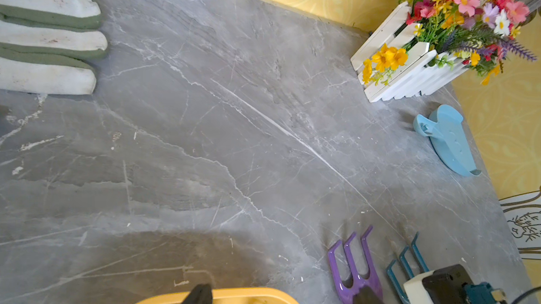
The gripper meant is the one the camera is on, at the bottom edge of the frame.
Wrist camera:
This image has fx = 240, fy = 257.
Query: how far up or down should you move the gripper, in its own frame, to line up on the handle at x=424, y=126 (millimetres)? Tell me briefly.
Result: Go 48 mm down.
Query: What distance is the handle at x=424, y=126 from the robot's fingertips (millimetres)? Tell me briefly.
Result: I'd put it at 433 mm.
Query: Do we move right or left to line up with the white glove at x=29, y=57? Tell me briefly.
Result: It's left for the white glove at x=29, y=57.
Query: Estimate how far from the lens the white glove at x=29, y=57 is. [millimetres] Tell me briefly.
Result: Approximately 223 mm.
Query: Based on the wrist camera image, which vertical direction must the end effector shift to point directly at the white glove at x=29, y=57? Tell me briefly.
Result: Looks like up.
